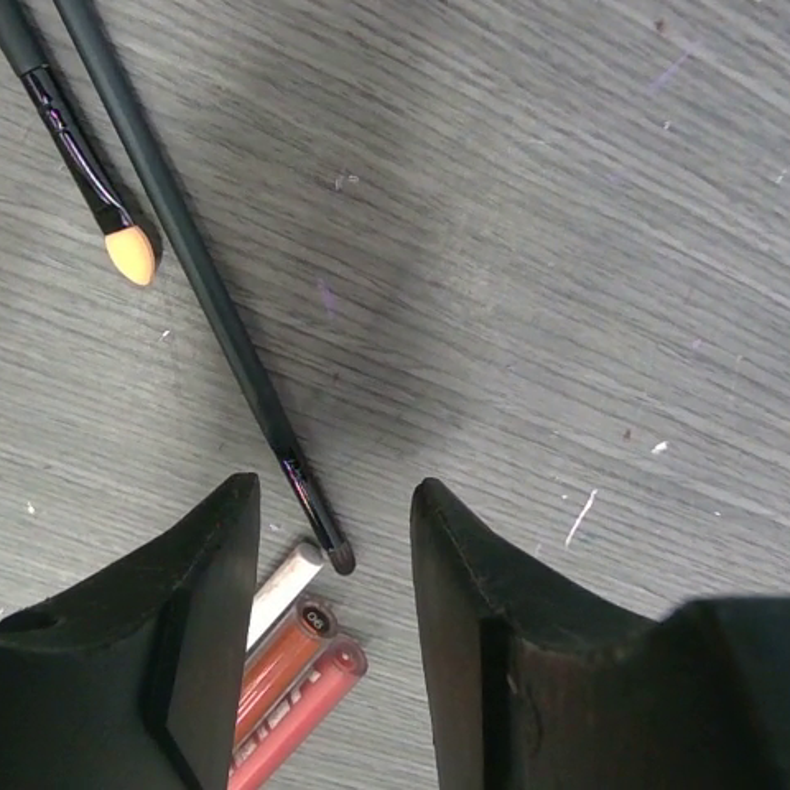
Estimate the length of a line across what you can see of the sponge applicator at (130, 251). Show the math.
True size ≈ 1.1 cm
Edge pixels: (120, 231), (147, 284)
Apparent size = √((147 − 120)² + (284 − 231)²) = 59 px
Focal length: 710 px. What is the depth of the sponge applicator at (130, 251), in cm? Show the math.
Depth = focal length × true size / apparent size = 710 × 1.1 / 59 = 13.2 cm
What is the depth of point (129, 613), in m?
0.077
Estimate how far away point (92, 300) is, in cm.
14.2
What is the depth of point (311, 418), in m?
0.156
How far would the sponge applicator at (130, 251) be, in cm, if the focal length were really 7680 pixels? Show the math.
Depth = focal length × true size / apparent size = 7680 × 1.1 / 59 = 143.2 cm
